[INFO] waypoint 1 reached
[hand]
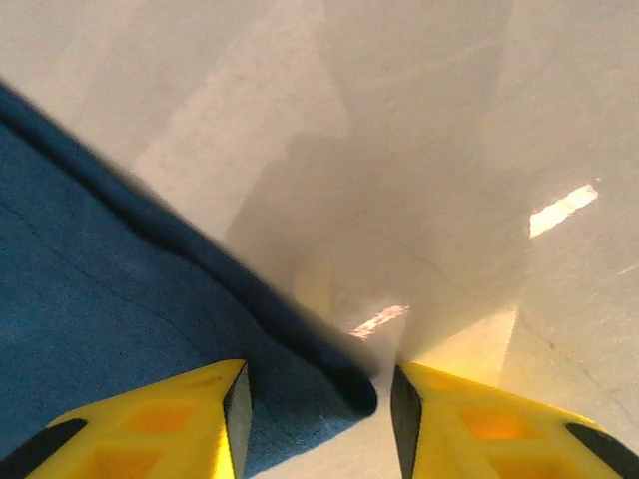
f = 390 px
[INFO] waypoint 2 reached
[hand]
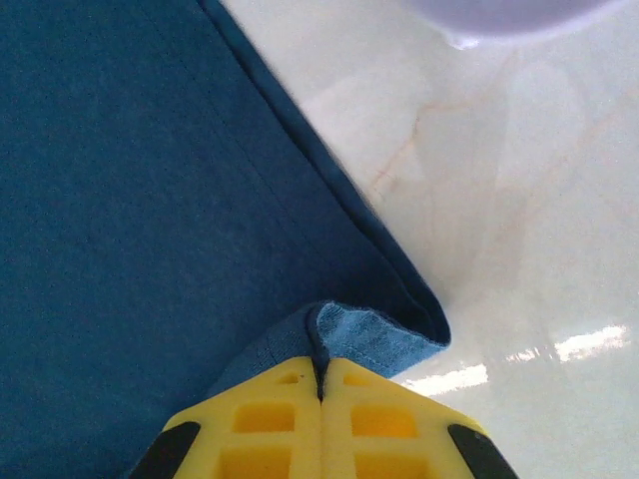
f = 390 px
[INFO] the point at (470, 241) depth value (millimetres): 134
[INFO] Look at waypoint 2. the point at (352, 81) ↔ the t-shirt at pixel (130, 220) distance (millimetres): 111
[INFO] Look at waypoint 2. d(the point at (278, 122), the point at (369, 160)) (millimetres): 37
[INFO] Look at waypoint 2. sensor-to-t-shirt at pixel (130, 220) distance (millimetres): 171
